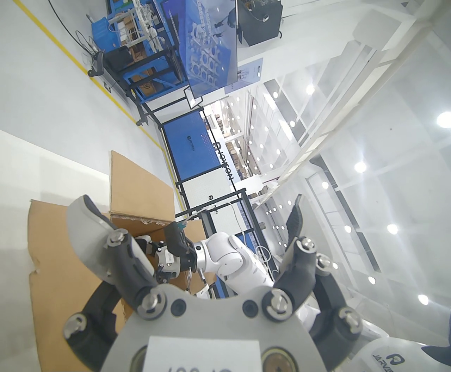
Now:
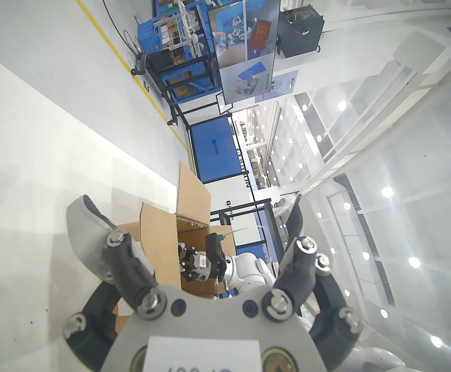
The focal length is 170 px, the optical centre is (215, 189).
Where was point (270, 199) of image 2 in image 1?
[245, 188]
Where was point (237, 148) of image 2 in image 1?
[213, 142]
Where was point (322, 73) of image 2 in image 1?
[286, 58]
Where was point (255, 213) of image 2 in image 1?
[238, 203]
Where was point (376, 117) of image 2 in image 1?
[342, 96]
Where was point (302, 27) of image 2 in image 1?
[261, 13]
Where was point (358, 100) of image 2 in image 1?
[324, 82]
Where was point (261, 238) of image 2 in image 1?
[247, 227]
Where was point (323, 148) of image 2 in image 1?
[297, 132]
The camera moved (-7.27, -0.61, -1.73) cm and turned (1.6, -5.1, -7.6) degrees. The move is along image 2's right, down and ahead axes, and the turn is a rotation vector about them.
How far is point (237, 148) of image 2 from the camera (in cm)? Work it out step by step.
In image 1: (213, 142)
Lens distortion: small
Corrected for the turn = (213, 142) rotated by (-1.6, 5.1, 7.6) degrees = (234, 148)
Shift in x = 234 - 237 = -3 px, too small to triangulate
Estimated depth ≈ 371.5 cm
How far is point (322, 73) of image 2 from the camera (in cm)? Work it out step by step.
In image 1: (286, 58)
Lens distortion: too large to triangulate
Estimated depth ≈ 323.7 cm
